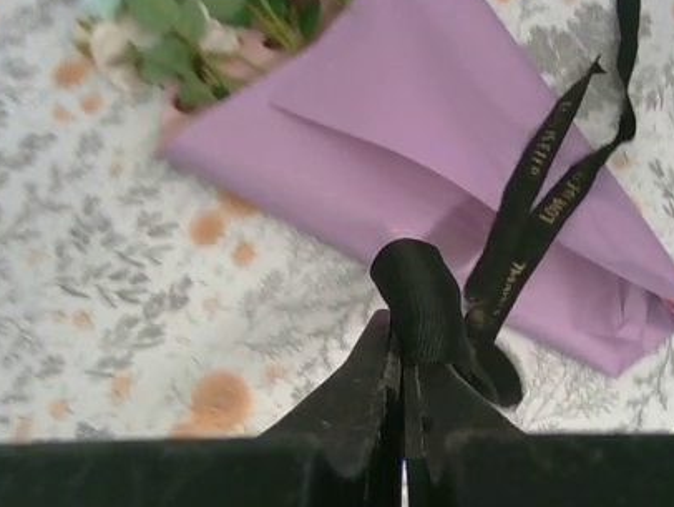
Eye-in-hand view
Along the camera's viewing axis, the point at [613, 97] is 0.583 m out.
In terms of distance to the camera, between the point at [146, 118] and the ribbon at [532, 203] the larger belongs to the point at [146, 118].
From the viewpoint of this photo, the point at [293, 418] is 0.092 m away.
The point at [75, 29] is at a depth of 0.620 m.
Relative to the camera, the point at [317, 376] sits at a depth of 0.512 m.
